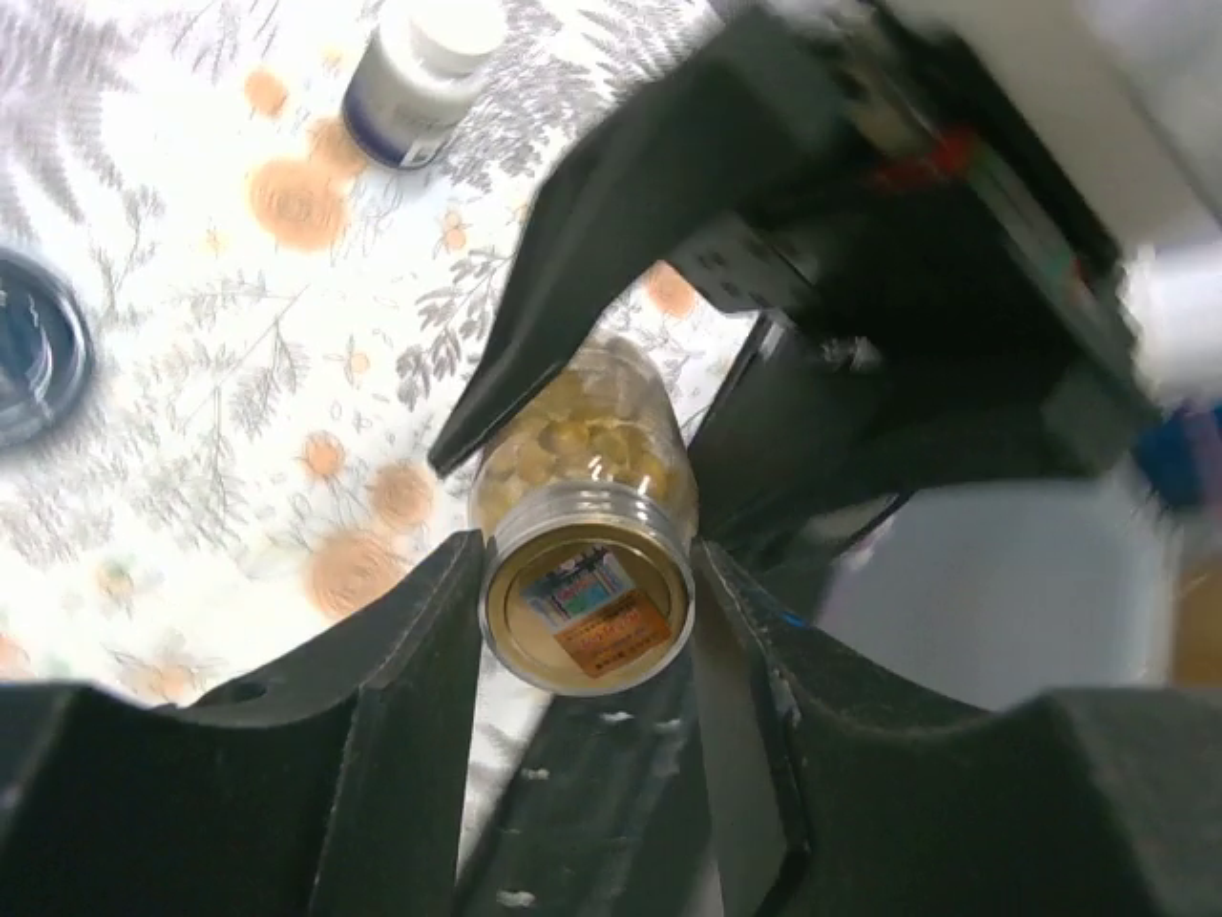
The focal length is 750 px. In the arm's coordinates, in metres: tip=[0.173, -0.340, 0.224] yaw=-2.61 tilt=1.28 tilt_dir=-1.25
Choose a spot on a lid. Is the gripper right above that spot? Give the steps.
Lid: at (44, 339)
Going straight down, the gripper lands at: (589, 555)
Offset right in the picture ≈ -0.110 m
Offset up in the picture ≈ 0.096 m
Picture right, in the arm's axes = (cos(yaw), sin(yaw)) = (cos(-2.61), sin(-2.61)) = (-0.862, -0.507)
Picture up, in the arm's axes = (-sin(yaw), cos(yaw)) = (0.507, -0.862)
Move = offset right × picture right + offset up × picture up = -0.110 × (-0.862, -0.507) + 0.096 × (0.507, -0.862) = (0.143, -0.027) m
Target = tip + move = (0.173, -0.340) + (0.143, -0.027) = (0.316, -0.367) m
Length of the move = √(0.143² + (-0.027)²) = 0.146 m
Lined up (within 0.02 m)? 0.146 ≥ 0.02, so no
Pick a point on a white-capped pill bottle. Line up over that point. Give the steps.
White-capped pill bottle: at (422, 71)
Going straight down, the gripper lands at: (589, 555)
Offset right in the picture ≈ -0.005 m
Offset up in the picture ≈ 0.227 m
Picture right, in the arm's axes = (cos(yaw), sin(yaw)) = (cos(-2.61), sin(-2.61)) = (-0.862, -0.507)
Picture up, in the arm's axes = (-sin(yaw), cos(yaw)) = (0.507, -0.862)
Move = offset right × picture right + offset up × picture up = -0.005 × (-0.862, -0.507) + 0.227 × (0.507, -0.862) = (0.119, -0.193) m
Target = tip + move = (0.173, -0.340) + (0.119, -0.193) = (0.292, -0.533) m
Length of the move = √(0.119² + (-0.193)²) = 0.227 m
Lined up before moving (within 0.02 m)? 0.227 ≥ 0.02, so no
